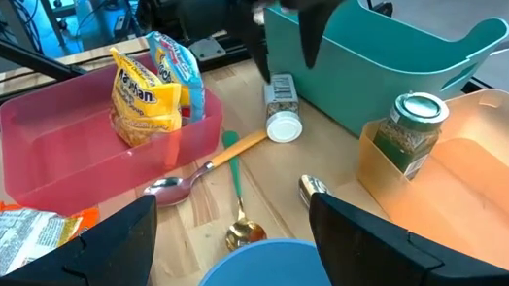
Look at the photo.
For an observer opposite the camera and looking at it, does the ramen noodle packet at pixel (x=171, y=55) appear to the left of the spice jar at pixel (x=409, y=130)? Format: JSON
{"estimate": "no"}
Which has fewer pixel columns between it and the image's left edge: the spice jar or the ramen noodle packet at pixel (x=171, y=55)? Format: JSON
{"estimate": "the ramen noodle packet"}
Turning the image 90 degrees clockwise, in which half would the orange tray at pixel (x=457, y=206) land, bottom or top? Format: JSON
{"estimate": "bottom"}
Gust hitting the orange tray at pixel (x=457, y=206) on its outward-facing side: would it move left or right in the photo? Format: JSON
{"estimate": "left"}
